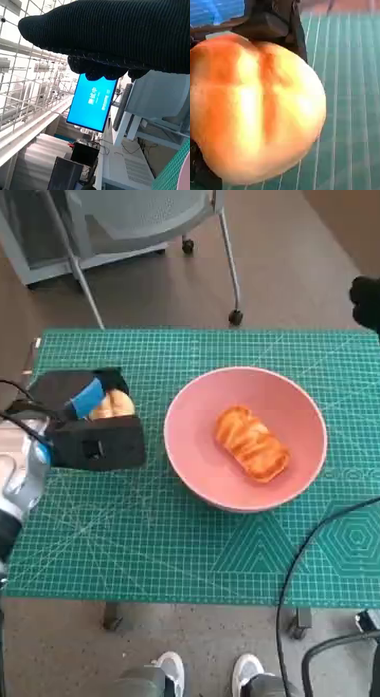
* **depth to the round golden bun located at column 244, row 108 (inches):** 4.1
* **the spot at pixel column 329, row 38-the spot at pixel column 334, row 107 closer to camera:** spot at pixel column 334, row 107
* **the spot at pixel column 337, row 188 depth estimate (inches):** 6.7
* **distance camera to the spot at pixel column 293, row 179 (inches):** 6.9
* **the spot at pixel column 378, row 140 vs the spot at pixel column 347, row 44 farther:** spot at pixel column 347, row 44
